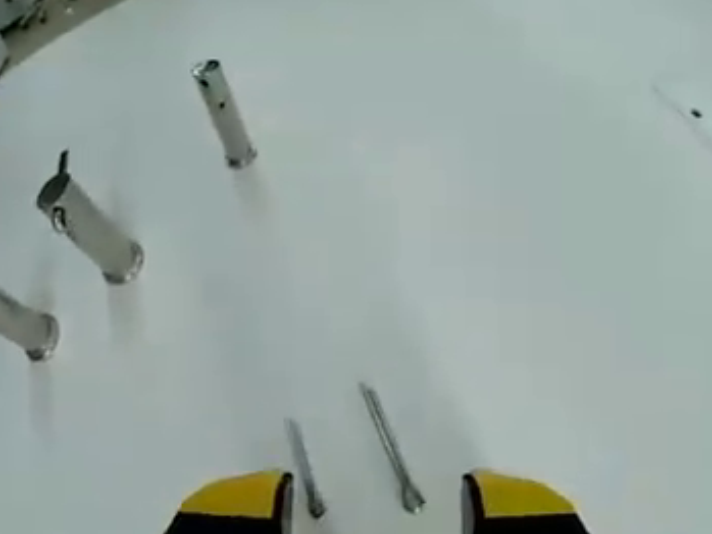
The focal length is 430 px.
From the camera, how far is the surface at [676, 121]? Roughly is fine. 9 in
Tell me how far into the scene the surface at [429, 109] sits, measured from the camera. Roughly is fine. 9 in
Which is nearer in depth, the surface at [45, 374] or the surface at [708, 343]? the surface at [708, 343]
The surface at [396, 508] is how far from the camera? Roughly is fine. 5 in
